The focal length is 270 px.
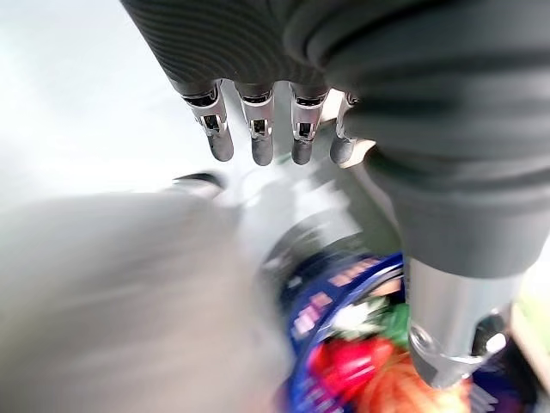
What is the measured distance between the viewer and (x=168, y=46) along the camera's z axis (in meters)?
0.072

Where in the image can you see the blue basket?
(345, 292)

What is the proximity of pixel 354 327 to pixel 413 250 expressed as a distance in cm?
49.8

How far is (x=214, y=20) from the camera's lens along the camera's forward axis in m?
0.061

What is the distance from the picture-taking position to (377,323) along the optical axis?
1.759 feet

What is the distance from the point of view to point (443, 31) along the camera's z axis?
0.043m

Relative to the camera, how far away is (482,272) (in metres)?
0.069

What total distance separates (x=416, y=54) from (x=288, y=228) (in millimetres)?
601

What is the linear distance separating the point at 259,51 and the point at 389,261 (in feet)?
1.231

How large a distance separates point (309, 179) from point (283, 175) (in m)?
0.065

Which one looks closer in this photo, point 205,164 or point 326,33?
point 326,33

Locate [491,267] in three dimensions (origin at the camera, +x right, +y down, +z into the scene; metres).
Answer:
(0.052, 0.011, 0.067)

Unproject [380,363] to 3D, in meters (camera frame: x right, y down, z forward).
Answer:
(0.189, 0.267, 0.521)

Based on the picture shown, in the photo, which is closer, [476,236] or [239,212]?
[476,236]

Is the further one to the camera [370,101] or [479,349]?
[479,349]

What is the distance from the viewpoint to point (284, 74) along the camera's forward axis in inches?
3.07

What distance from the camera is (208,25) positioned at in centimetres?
6.3

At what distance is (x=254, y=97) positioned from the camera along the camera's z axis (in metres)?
0.133
